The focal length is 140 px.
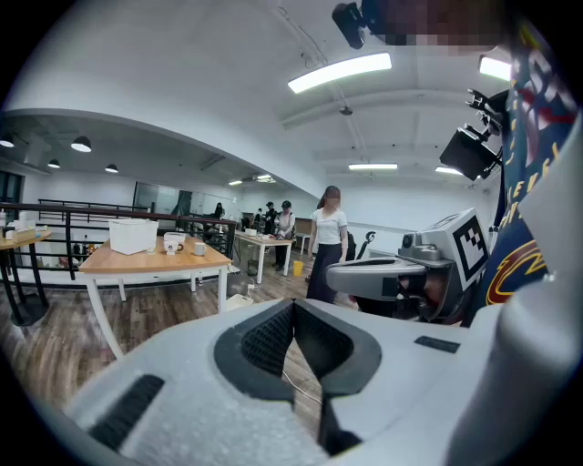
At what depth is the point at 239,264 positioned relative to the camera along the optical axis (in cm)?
304.4

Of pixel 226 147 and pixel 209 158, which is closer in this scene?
pixel 226 147

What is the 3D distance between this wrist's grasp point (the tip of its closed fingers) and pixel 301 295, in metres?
2.272

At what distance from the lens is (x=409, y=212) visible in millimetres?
3452

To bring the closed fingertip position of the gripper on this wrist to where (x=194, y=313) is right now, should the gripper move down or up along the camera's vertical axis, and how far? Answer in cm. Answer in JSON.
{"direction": "down", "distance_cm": 85.9}

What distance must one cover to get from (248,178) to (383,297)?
6.578 m

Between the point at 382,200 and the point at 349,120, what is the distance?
8.974 feet

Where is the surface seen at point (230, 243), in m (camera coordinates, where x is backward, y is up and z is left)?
(-2.438, -0.229, 1.138)

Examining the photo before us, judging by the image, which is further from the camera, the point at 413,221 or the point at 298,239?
the point at 298,239

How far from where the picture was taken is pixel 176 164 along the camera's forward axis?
14.925 ft

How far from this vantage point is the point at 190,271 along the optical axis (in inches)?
30.87

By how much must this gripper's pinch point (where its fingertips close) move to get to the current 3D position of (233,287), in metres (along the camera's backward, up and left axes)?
(-1.692, -0.749, 0.826)

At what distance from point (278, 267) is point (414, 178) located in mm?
4970

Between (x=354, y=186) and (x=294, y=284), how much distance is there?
12.737 feet

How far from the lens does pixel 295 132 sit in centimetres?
302.9

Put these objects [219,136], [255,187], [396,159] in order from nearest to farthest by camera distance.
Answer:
[219,136] → [396,159] → [255,187]

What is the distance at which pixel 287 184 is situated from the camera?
352.2 centimetres

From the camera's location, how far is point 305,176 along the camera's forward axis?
3.883 metres

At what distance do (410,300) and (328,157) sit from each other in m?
4.557

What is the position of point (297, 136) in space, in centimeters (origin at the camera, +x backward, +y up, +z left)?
(-317.2, 250.1, -17.1)

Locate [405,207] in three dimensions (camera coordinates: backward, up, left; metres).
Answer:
(-3.516, 0.728, -3.578)

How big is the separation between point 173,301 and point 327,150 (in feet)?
15.610

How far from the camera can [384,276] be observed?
11.7cm

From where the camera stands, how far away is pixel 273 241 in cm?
238.6

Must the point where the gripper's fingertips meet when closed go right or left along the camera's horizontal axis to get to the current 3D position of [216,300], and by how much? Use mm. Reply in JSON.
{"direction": "left", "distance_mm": 979}

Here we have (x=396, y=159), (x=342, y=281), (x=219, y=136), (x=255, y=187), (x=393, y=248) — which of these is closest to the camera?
(x=342, y=281)

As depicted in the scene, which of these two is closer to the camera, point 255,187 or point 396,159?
point 396,159
